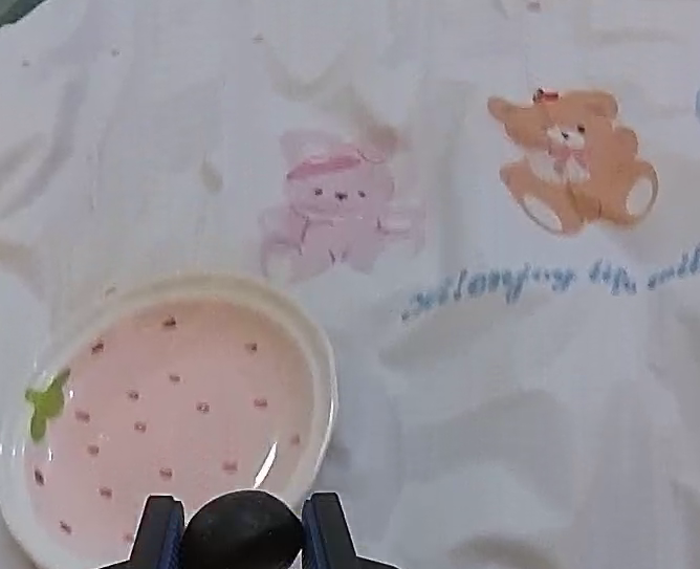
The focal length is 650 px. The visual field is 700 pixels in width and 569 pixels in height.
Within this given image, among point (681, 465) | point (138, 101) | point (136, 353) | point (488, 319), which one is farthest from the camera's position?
point (138, 101)

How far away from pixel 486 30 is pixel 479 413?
35.0 centimetres

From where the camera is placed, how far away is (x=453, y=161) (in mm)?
412

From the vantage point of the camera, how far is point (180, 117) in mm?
534

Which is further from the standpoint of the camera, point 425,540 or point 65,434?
point 65,434

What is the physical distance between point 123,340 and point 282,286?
104mm

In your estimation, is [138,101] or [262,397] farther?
[138,101]

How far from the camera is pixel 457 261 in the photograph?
35.5cm

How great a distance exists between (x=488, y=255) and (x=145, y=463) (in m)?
0.220

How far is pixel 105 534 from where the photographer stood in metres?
0.301

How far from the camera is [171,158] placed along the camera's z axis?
500 millimetres

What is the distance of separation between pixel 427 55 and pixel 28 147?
13.90 inches

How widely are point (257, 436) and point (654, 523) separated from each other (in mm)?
203

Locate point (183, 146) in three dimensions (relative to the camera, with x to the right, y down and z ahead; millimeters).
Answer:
(-132, -115, 508)

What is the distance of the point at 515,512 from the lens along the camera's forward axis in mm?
253

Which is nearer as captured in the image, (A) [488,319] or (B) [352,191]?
(A) [488,319]

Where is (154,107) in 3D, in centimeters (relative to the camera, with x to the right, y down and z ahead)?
(-17.3, -16.5, 55.6)

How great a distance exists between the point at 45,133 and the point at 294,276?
306 millimetres

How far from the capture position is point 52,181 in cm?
50.8

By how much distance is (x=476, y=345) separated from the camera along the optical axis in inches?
12.51

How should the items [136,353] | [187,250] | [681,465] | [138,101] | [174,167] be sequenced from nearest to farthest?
[681,465], [136,353], [187,250], [174,167], [138,101]

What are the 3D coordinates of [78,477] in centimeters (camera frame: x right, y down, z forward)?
(-15.1, 10.8, 32.9)

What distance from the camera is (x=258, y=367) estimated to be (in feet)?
1.178
